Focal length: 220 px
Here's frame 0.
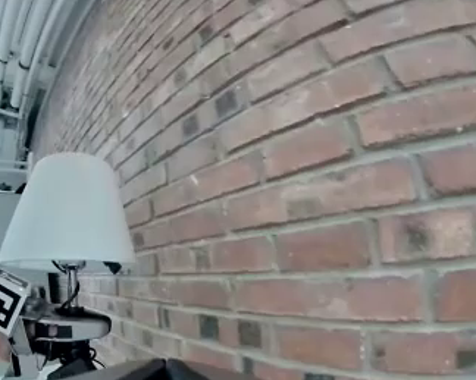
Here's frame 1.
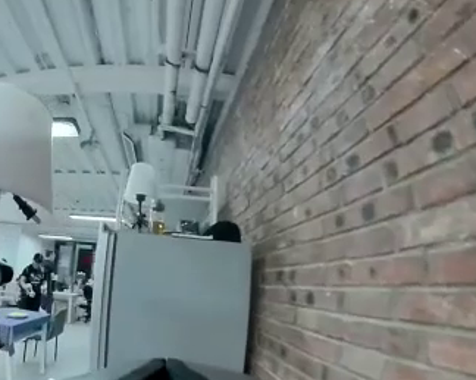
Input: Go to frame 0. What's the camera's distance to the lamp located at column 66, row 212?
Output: 20.3cm
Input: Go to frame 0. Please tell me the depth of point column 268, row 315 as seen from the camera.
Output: 27.7cm
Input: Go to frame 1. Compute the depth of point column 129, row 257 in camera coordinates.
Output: 64.4cm
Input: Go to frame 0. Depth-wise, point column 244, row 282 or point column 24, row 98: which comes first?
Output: Point column 244, row 282
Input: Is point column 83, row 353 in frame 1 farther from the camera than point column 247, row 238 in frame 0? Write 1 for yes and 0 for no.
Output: 1
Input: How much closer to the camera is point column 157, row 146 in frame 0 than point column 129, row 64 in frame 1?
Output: 112.0cm
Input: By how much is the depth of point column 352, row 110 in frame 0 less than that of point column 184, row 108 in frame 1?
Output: 159.4cm
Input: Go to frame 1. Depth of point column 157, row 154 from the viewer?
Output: 215.4cm
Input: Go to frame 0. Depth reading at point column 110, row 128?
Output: 59.8cm
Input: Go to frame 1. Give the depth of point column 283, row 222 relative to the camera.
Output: 77.8cm
